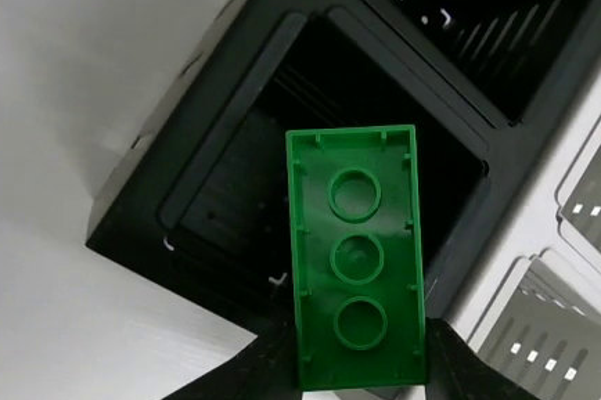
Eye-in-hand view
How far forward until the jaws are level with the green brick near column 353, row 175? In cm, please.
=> 2.2
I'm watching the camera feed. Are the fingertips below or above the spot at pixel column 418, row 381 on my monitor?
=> Above.
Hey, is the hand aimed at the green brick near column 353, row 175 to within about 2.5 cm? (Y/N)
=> N.
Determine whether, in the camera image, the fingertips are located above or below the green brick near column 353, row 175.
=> Below.
